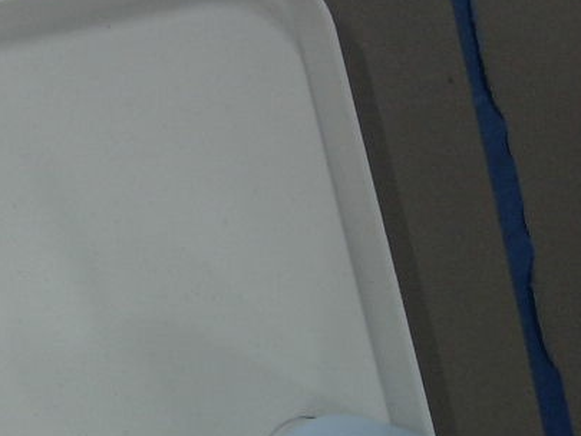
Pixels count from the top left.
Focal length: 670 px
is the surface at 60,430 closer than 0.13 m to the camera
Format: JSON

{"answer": false}

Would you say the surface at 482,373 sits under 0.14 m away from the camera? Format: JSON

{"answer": false}

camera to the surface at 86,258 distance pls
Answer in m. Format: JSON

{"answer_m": 0.22}

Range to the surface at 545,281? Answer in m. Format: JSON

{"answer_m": 0.24}

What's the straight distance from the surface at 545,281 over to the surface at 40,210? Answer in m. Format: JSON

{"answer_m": 0.18}

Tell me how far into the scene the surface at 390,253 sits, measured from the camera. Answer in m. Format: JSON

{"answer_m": 0.24}

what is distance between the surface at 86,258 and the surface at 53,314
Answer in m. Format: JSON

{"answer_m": 0.02}

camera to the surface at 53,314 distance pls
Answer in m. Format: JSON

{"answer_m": 0.22}

